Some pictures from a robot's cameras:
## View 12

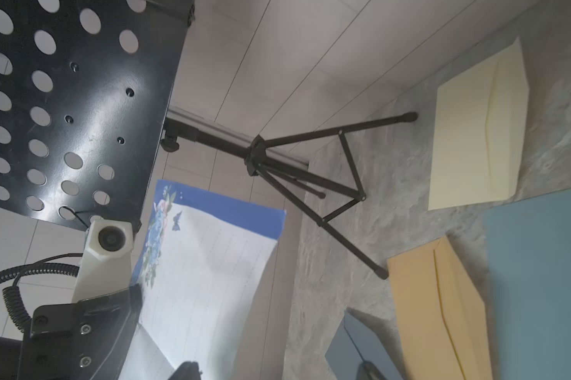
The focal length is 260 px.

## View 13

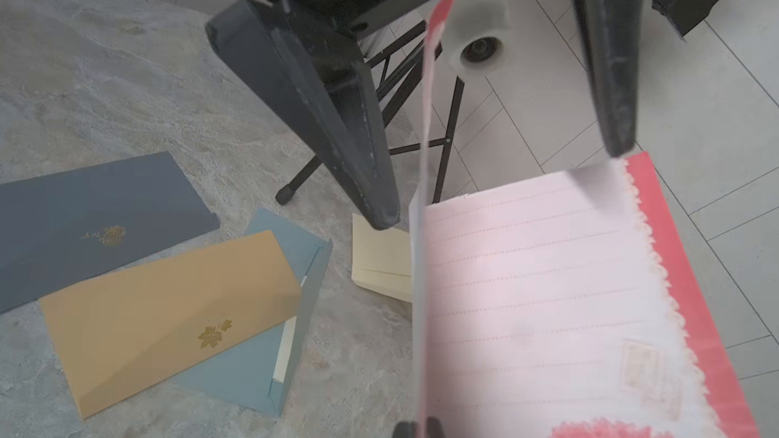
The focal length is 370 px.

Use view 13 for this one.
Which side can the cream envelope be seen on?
left
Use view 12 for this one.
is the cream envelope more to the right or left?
right
